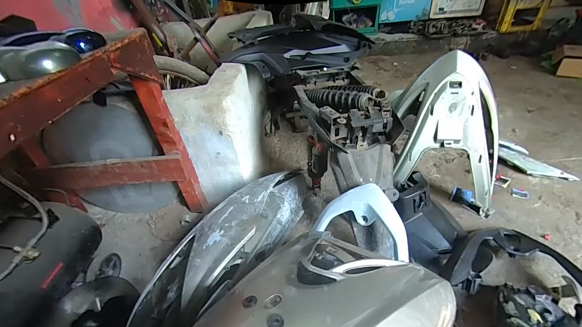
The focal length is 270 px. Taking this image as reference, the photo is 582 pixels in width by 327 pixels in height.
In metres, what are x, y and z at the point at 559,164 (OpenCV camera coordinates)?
(1.048, 0.003, 1.074)

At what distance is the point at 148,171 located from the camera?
0.862 meters

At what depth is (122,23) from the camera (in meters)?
1.445

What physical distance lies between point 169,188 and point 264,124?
56.6 centimetres

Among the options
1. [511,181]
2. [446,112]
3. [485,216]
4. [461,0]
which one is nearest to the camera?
[446,112]

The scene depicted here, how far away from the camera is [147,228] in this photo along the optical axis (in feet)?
3.303

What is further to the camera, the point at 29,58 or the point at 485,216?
the point at 485,216

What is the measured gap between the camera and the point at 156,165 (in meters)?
0.846

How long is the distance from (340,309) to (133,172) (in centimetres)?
75.6

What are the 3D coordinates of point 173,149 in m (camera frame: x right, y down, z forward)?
(-0.358, -0.042, 0.831)

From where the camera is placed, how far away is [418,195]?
851mm

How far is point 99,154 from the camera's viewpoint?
92.6cm

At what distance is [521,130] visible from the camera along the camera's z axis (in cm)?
124.2

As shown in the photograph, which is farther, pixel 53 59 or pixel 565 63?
pixel 565 63

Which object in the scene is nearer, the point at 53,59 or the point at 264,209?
the point at 53,59

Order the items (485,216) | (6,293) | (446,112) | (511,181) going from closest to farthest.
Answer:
(6,293)
(446,112)
(485,216)
(511,181)

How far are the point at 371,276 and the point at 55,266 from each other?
2.504 feet

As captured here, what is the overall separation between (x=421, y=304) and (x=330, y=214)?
13.26 inches

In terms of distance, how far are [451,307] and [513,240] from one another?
0.491 metres

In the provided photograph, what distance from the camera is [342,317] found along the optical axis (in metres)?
0.409

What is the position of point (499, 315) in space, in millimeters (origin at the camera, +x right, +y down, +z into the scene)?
(474, 348, 627)

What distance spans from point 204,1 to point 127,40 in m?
1.851

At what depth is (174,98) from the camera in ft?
2.688
